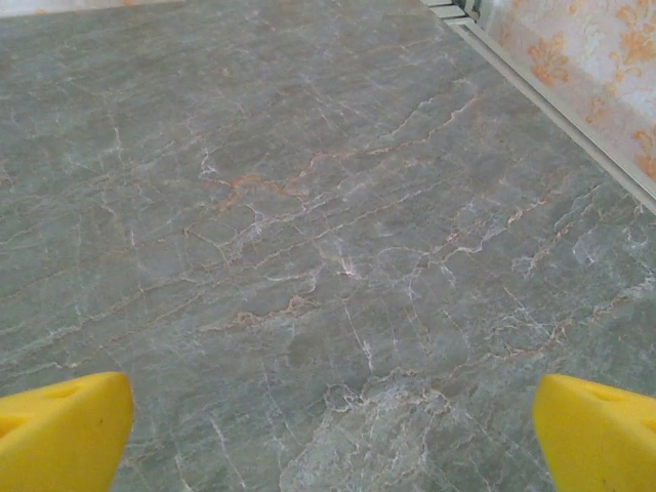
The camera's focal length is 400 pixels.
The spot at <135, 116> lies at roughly 25.6 centimetres from the camera.
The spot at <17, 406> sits 7.2 centimetres from the camera.
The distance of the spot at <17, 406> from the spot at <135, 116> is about 22.7 centimetres.
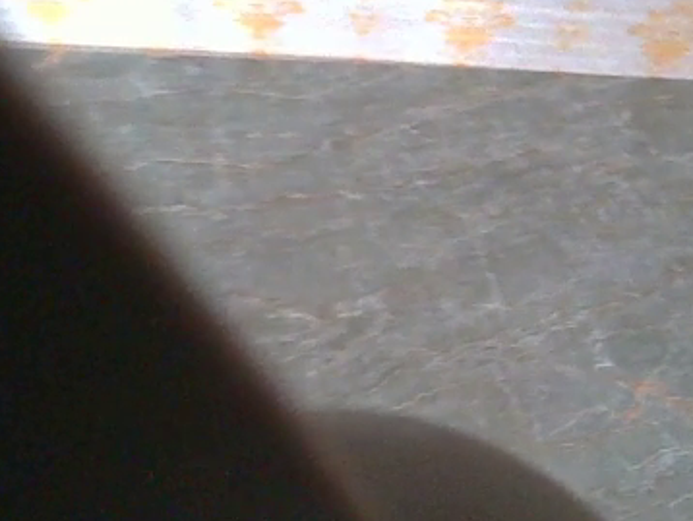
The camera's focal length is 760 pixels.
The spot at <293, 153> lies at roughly 46.5 centimetres from the camera.
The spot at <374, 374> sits 36.7 centimetres from the camera.
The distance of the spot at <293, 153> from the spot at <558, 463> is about 23.8 centimetres.
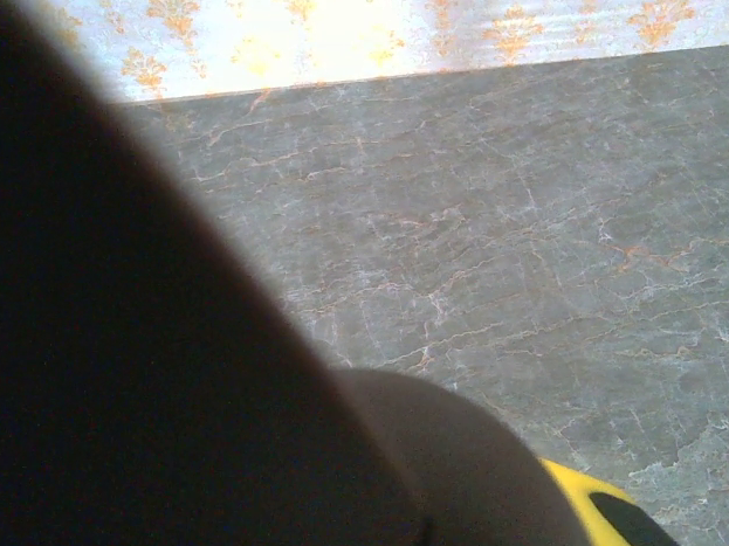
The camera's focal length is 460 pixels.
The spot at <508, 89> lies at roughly 47.4 centimetres from the camera.
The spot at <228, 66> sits 53.4 centimetres from the camera.
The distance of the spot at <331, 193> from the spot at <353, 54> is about 19.1 centimetres.
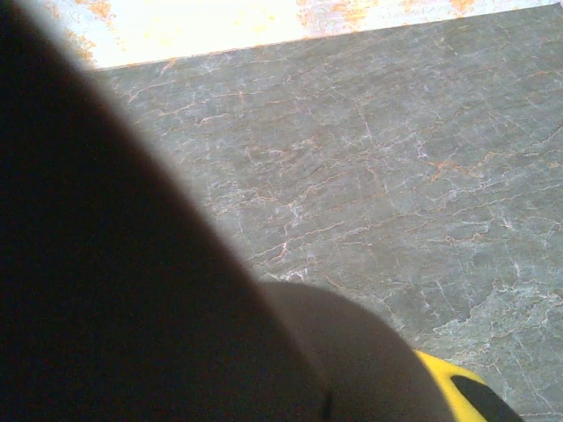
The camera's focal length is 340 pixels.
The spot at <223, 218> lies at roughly 34.5 centimetres from the camera.
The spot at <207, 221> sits 34.8 centimetres from the camera.
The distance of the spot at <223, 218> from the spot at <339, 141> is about 15.2 centimetres.
